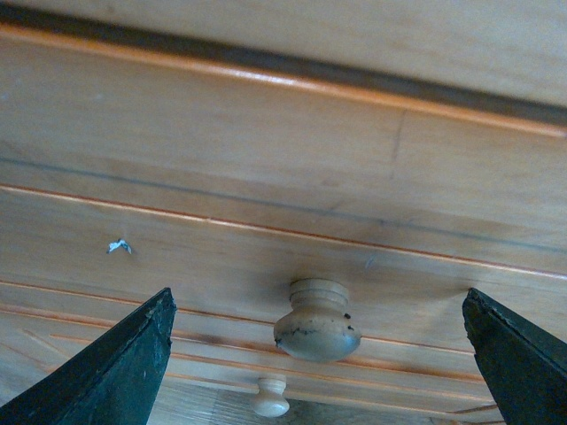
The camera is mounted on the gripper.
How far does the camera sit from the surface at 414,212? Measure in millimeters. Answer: 71 millimeters.
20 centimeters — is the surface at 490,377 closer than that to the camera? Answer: Yes.
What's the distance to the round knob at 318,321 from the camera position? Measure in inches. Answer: Its depth is about 4 inches.
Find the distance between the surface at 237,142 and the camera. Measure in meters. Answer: It's about 0.06 meters away.
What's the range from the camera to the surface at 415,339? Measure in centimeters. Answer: Roughly 13 centimeters from the viewpoint.
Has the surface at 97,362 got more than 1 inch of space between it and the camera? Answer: Yes.
